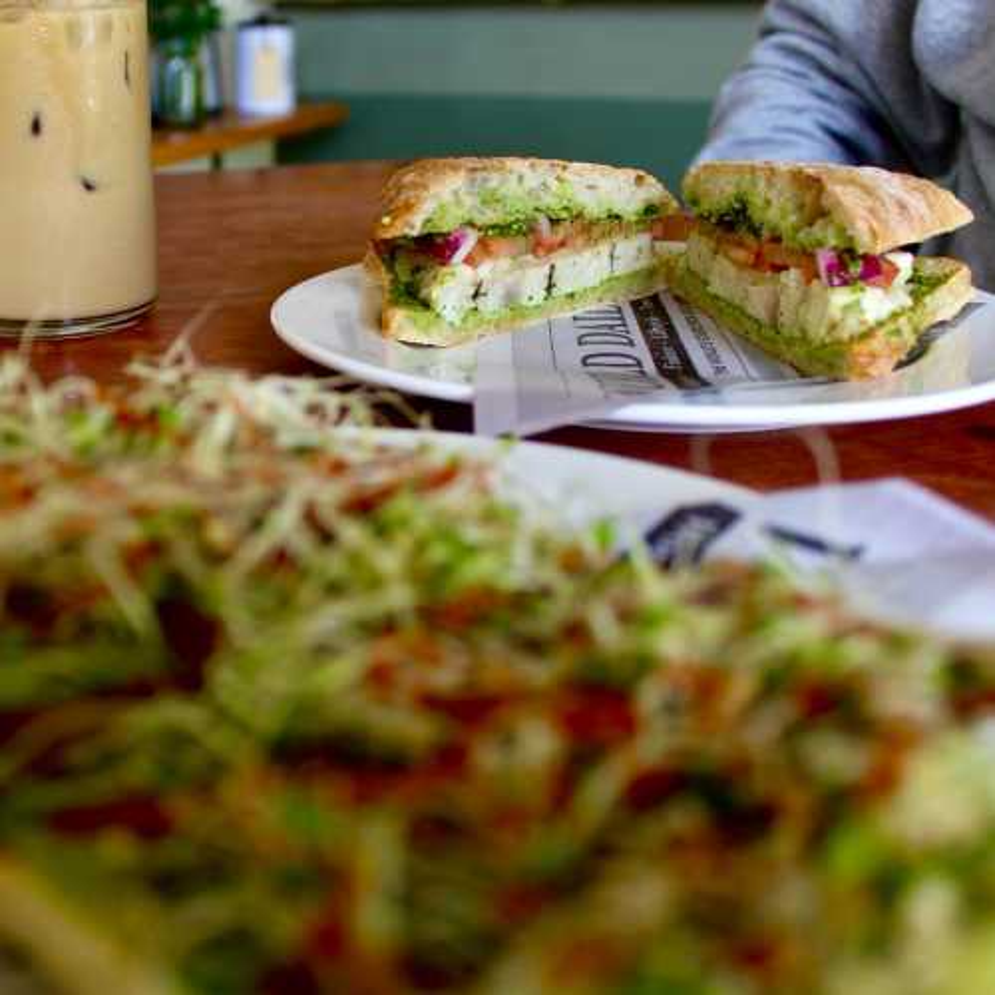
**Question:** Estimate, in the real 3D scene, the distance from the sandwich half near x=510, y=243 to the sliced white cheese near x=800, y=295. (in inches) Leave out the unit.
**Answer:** 4.2

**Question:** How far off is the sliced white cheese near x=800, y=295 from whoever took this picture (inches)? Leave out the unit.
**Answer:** 25.5

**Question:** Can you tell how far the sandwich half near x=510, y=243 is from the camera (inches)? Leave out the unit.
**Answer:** 27.4

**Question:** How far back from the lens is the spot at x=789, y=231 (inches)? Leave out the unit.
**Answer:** 26.6

